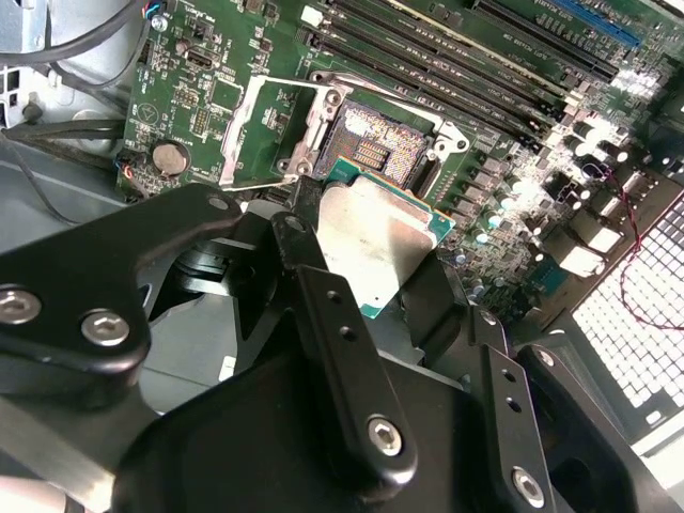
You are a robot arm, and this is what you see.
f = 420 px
(1) What's the z-distance of pixel (87, 37) from the camera? A rough figure will do.
Solution: 0.18 meters
(2) Tell me which of pixel (26, 292) and the cpu cover at (267, 135) is more distant from the lens.
Solution: the cpu cover at (267, 135)
(3) how much farther is pixel (554, 288) compared to pixel (275, 25)
A rough figure will do.
Solution: 0.08 meters
(4) How far away from the viewer does pixel (417, 267) sit? A rough figure will do.
Solution: 0.15 meters
(5) delta depth pixel (570, 165) vs pixel (647, 387)? A rough figure will do.
Solution: 0.05 meters
(6) Estimate the distance that separates the cpu cover at (267, 135) and pixel (647, 387). A rough figure will do.
Solution: 0.25 meters
